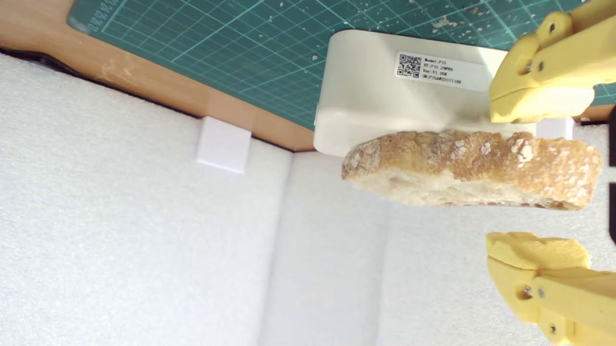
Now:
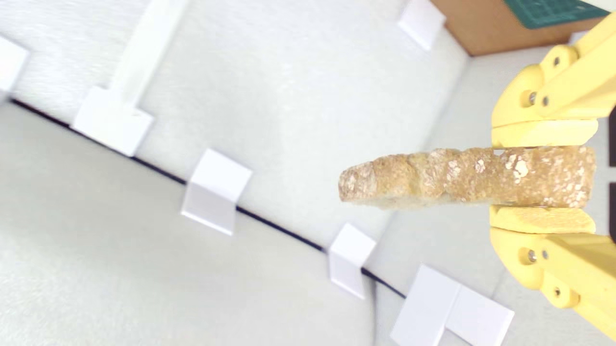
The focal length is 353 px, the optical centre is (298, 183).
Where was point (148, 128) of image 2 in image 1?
out of view
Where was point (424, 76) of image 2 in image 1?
[258, 204]
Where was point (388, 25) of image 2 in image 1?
[195, 177]
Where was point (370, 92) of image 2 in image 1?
[201, 253]
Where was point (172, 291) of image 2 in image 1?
out of view
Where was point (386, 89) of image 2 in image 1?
[220, 241]
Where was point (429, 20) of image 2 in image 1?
[241, 151]
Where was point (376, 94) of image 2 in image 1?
[210, 252]
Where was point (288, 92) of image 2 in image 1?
[89, 316]
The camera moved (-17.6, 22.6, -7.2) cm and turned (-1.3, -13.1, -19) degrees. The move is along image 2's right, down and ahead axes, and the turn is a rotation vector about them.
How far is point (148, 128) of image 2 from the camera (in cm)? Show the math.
In image 1: out of view, so can't triangulate
Depth ≈ 50.1 cm
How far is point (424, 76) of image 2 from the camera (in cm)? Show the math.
In image 1: (258, 204)
Lens distortion: small
With the camera's turn undone = (258, 204) rotated by (1.3, 13.1, 19) degrees = (334, 195)
Parallax in y = 195 - 76 = 119 px
Pixels from centre = 195 - 183 = 12 px
Depth = (focal length × move down - pixels from centre × move ahead) / parallax = (353 × 22.6 - 12 × (-7.2)) / 119 = (7977.8 - (-86.4)) / 119 = 8064.2 / 119 = 67.8 cm
